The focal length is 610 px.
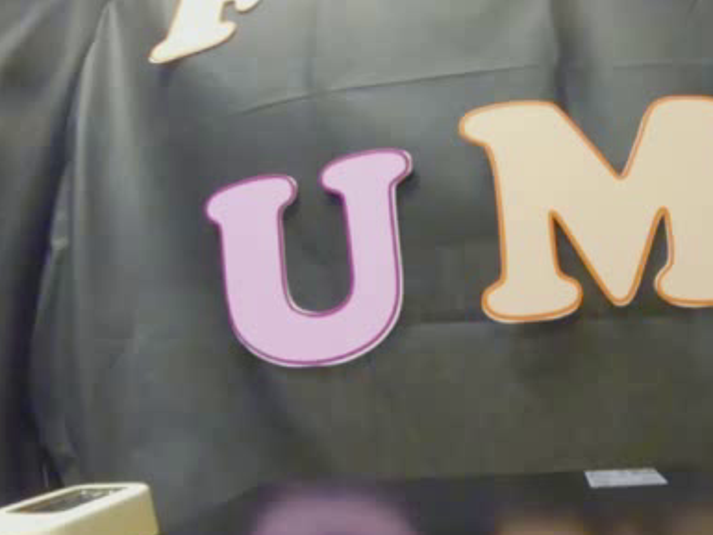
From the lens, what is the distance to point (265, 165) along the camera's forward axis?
0.863 m

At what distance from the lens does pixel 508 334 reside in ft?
2.247

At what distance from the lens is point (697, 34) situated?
701mm

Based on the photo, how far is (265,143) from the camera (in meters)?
0.875

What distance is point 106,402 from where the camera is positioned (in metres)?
0.861

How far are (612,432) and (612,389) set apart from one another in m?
0.057

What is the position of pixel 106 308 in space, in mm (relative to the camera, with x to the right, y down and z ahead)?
(-390, 51, 894)

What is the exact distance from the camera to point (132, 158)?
964 millimetres

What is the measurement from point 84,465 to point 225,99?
691 mm

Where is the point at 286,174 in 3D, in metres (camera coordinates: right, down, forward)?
(-0.100, -0.152, 0.845)

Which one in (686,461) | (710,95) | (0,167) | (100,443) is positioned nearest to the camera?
(686,461)

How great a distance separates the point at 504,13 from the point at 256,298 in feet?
1.918

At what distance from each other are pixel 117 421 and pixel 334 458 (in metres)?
0.360

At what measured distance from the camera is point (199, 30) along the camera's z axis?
3.346 feet

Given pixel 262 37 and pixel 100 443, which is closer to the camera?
pixel 100 443

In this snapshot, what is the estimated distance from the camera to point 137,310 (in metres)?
0.875

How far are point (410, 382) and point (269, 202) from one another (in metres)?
0.346

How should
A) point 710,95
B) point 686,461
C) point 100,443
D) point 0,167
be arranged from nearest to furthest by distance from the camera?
point 686,461 → point 710,95 → point 100,443 → point 0,167

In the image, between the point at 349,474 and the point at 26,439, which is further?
the point at 26,439

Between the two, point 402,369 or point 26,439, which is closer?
point 402,369

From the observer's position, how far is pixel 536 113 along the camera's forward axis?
73.0 centimetres

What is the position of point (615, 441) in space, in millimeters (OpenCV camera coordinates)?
(295, 218, 616)

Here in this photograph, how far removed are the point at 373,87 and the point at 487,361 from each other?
46.7 cm
